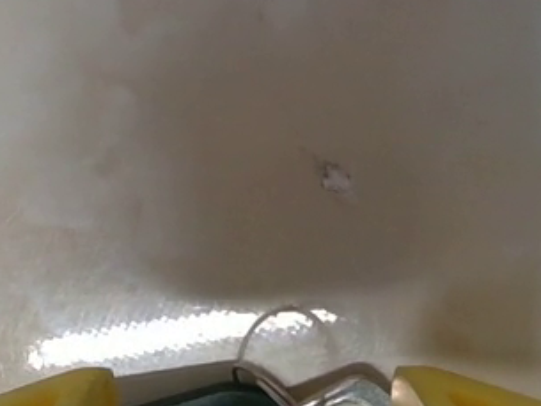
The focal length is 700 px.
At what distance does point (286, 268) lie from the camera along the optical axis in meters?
0.10

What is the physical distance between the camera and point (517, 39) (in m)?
0.09

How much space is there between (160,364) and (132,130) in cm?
3.9

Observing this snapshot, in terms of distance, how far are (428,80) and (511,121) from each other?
12mm

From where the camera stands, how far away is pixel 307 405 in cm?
11.1

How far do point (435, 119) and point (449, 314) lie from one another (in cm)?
2.9

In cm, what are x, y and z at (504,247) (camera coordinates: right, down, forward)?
(3.2, 0.6, 9.7)

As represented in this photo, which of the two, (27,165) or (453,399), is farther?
(27,165)

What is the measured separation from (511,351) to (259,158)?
0.04 metres

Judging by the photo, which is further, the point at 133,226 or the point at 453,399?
the point at 133,226

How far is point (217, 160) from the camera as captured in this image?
0.10 meters

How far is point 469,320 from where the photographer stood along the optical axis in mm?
102

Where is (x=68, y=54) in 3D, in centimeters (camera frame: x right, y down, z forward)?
(-2.9, -2.1, 9.7)

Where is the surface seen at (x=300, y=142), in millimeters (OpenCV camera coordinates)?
(4, -8, 96)

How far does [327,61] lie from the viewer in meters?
0.09

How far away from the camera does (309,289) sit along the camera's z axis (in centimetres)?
10.5

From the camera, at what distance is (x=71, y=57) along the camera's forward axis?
98 millimetres

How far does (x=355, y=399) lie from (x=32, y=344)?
0.175ft

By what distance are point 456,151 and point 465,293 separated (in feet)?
0.07

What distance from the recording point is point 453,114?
0.09 metres
